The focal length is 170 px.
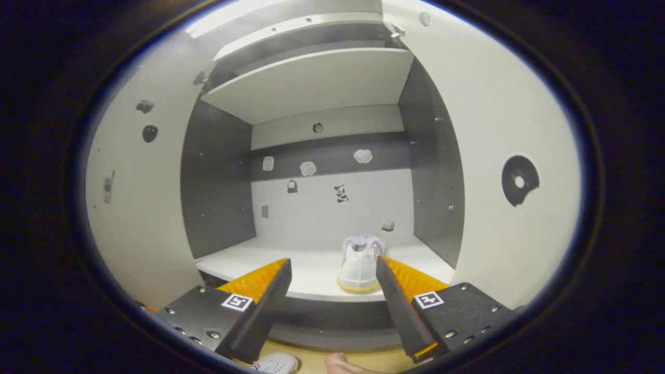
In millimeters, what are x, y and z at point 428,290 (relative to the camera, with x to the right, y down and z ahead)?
(60, 71, 74)

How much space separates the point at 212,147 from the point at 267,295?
16.69 inches

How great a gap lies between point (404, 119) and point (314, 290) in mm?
498

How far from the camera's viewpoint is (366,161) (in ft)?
1.478

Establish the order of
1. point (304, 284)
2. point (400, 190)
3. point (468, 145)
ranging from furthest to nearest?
point (400, 190) → point (304, 284) → point (468, 145)

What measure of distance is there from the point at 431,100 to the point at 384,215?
347 millimetres

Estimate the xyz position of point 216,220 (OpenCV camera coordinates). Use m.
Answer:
(-0.295, 0.084, 0.338)

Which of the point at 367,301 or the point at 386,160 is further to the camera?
the point at 386,160

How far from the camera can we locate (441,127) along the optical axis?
8.23 inches

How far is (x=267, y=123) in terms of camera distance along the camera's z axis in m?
0.499

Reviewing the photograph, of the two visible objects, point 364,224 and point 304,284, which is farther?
point 364,224

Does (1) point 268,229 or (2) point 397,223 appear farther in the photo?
(1) point 268,229

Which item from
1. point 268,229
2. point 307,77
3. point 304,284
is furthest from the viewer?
point 268,229

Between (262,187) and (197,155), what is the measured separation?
24.6 centimetres

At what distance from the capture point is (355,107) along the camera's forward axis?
17.86 inches

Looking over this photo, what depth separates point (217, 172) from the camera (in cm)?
35.6

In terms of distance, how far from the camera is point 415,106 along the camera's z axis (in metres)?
0.296

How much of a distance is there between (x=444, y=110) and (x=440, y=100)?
2.2cm

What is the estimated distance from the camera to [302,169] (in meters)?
0.478

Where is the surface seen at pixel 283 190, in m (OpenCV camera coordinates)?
(-0.149, -0.002, 0.488)

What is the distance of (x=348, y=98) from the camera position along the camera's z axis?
407mm

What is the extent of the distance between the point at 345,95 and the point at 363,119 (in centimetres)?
10.0

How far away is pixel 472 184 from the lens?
0.132m
